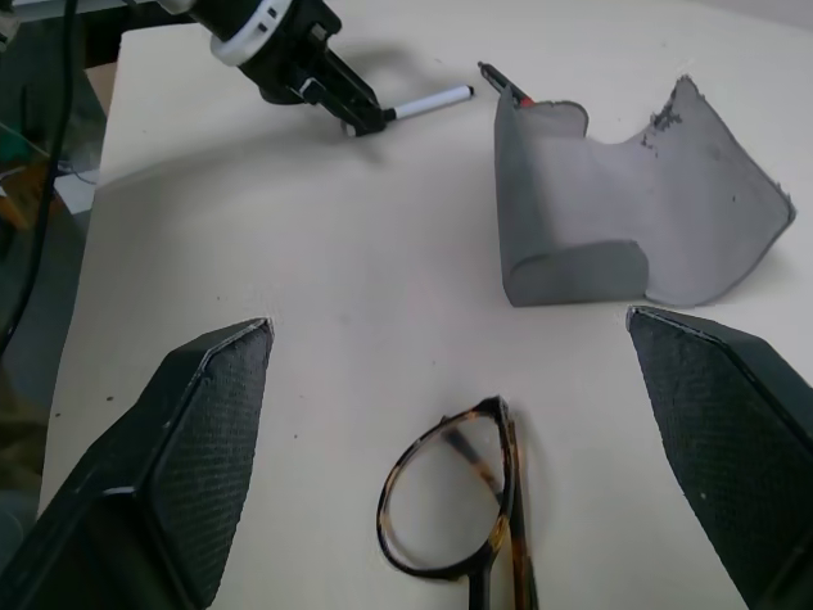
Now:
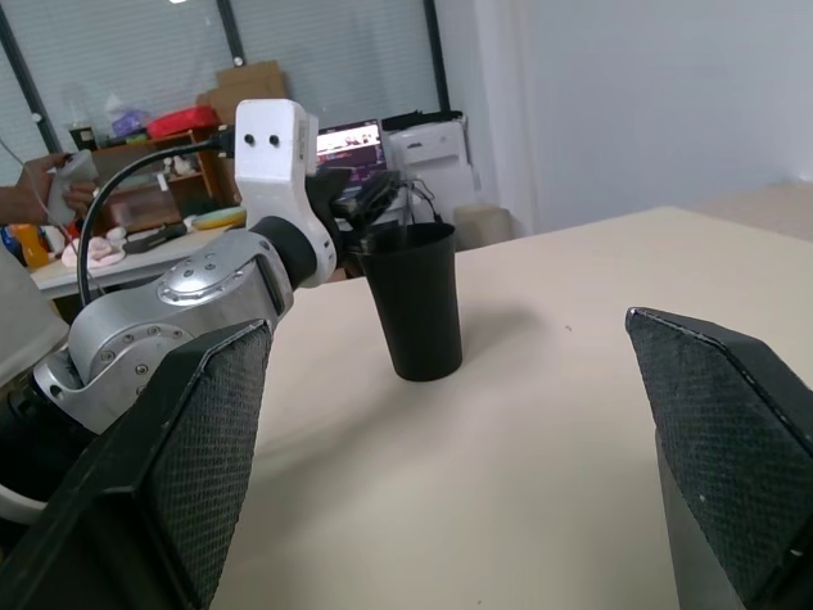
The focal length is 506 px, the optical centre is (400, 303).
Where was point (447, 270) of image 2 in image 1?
out of view
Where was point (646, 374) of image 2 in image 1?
on the gripper
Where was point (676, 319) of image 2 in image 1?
on the gripper
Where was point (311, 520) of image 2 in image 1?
[172, 212]
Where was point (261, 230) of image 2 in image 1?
out of view
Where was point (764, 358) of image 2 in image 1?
on the gripper
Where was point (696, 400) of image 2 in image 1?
on the gripper
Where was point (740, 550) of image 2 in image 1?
on the gripper
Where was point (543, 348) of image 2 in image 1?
[408, 77]
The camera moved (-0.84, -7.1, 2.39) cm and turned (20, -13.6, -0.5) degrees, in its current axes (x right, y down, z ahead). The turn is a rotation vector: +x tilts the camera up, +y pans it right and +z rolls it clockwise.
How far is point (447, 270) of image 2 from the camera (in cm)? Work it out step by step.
Same point in image 1: out of view, so can't triangulate
Estimated depth ≈ 37.4 cm
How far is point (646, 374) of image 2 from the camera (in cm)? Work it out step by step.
Same point in image 1: it moves with the camera, so can't triangulate
Estimated depth ≈ 9.4 cm
